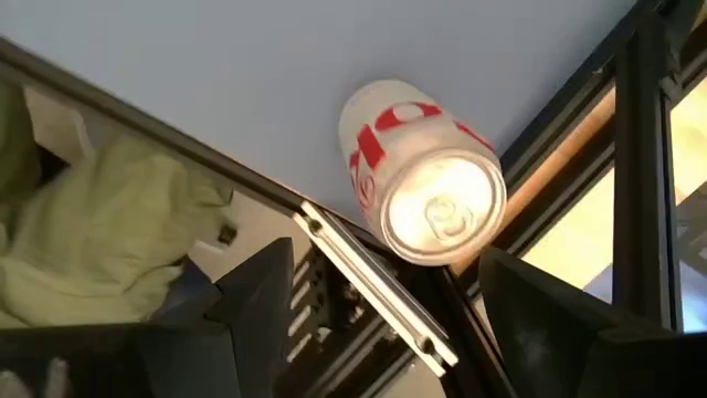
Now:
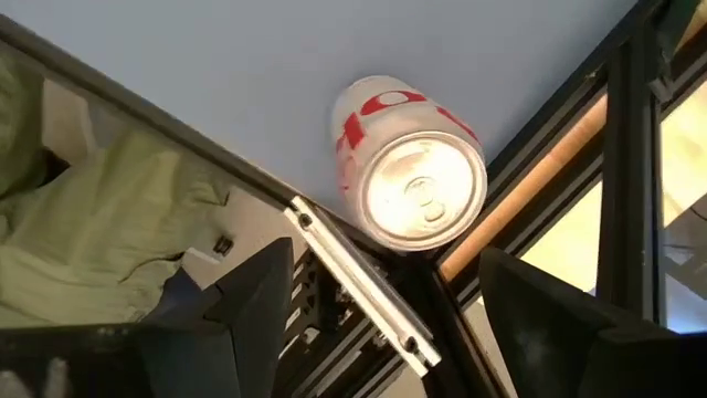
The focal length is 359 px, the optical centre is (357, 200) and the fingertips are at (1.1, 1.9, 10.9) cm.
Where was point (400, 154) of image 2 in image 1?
[420, 172]
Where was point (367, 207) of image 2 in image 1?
[387, 224]
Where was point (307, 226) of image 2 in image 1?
[317, 231]
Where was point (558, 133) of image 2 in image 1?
[566, 129]
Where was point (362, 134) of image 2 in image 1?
[381, 153]
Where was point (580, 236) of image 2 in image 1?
[591, 227]
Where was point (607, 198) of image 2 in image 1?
[620, 197]
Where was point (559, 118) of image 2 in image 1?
[566, 115]
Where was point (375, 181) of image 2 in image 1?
[396, 200]
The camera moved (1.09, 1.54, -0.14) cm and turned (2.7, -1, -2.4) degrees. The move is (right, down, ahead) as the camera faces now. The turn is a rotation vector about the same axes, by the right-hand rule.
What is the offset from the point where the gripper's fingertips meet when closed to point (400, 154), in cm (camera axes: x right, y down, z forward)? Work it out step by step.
Same point in image 1: (420, 172)
Lens distortion: small
With the camera's turn undone = (420, 172) rotated by (-2.7, 1, 2.4) degrees = (427, 192)
Disparity in y = 192 - 154 = 38 px
Pixels from centre = 192 - 200 = -8 px
Depth = (focal length * move down - pixels from centre * move ahead) / disparity = (359 * 1.54 - (-8) * (-0.14)) / 38 = (552.86 - 1.12) / 38 = 551.74 / 38 = 14.5 cm
Right of the camera = (x - centre x) * depth / focal length = (400 - 357) * 14.5 / 359 = 1.7 cm
Down from the camera = (y - centre y) * depth / focal length = (154 - 200) * 14.5 / 359 = -1.9 cm
From the fingertips = (right, down, depth) - fingertips = (1.7, -1.9, 14.5) - (1.1, 1.9, 10.9) = (0.6, -3.8, 3.6) cm
Between the fingers? no
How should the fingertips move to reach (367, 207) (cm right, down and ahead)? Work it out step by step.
Same point in image 1: (387, 224)
Lens distortion: small
With the camera's turn undone = (387, 224) rotated by (-2.7, 1, 2.4) degrees = (392, 242)
Disparity in y = 242 - 207 = 35 px
Pixels from centre = 242 - 200 = 42 px
Depth = (focal length * move down - pixels from centre * move ahead) / disparity = (359 * 1.54 - 42 * (-0.14)) / 35 = (552.86 - (-5.88)) / 35 = 558.74 / 35 = 16.0 cm
Right of the camera = (x - centre x) * depth / focal length = (367 - 357) * 16.0 / 359 = 0.4 cm
Down from the camera = (y - centre y) * depth / focal length = (207 - 200) * 16.0 / 359 = 0.3 cm
From the fingertips = (right, down, depth) - fingertips = (0.4, 0.3, 16.0) - (1.1, 1.9, 10.9) = (-0.7, -1.6, 5.1) cm
Between the fingers? no
